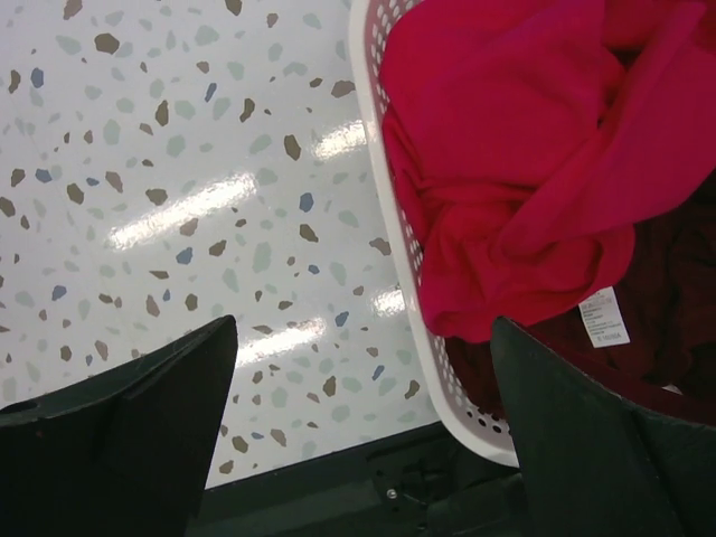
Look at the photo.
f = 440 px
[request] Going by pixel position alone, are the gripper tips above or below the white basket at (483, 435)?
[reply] Above.
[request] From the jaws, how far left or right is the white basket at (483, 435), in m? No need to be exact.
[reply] 0.08 m right.
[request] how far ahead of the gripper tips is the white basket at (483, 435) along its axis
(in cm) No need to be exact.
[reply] Approximately 3 cm.
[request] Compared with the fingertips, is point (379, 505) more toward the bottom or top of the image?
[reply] Bottom.
